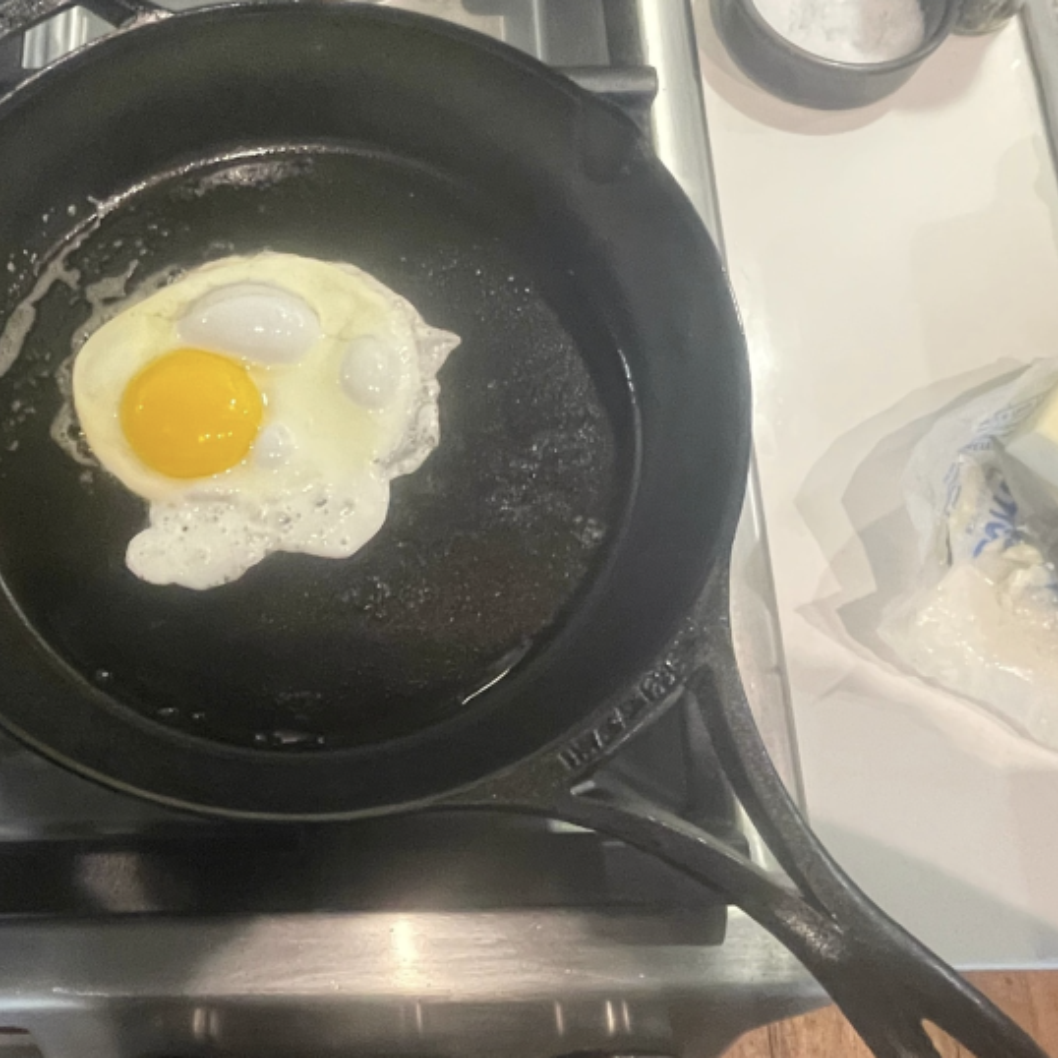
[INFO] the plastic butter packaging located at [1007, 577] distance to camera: 0.44 meters
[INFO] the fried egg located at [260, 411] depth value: 0.41 meters
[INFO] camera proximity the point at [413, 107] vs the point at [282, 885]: the point at [282, 885]
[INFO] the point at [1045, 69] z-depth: 0.49 meters
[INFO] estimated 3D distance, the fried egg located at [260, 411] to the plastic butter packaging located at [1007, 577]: 0.27 meters
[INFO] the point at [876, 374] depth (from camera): 0.46 meters
